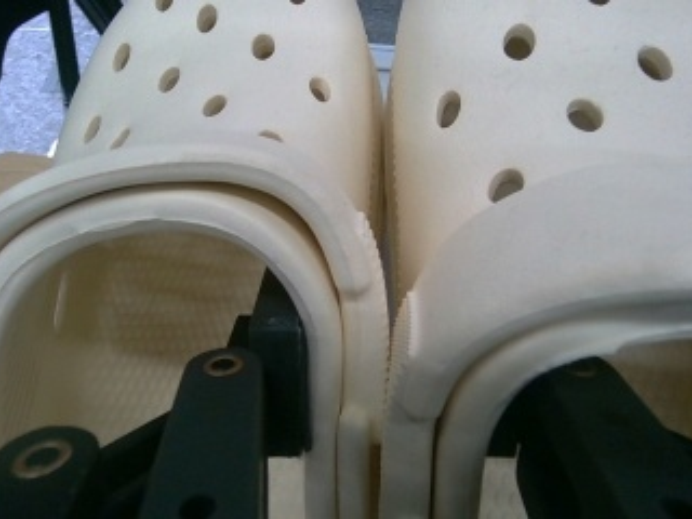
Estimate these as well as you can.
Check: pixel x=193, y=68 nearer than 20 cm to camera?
yes

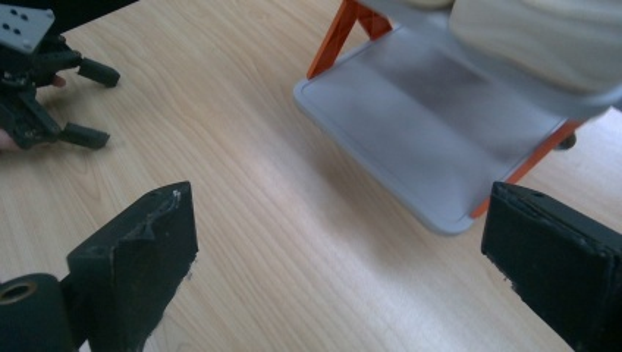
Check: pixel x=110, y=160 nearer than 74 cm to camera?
yes

